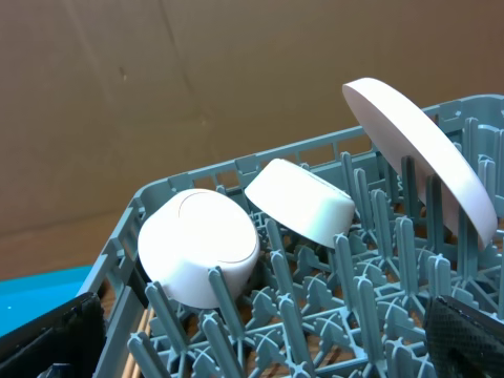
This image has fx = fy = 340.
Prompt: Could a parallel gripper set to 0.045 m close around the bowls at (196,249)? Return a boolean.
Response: False

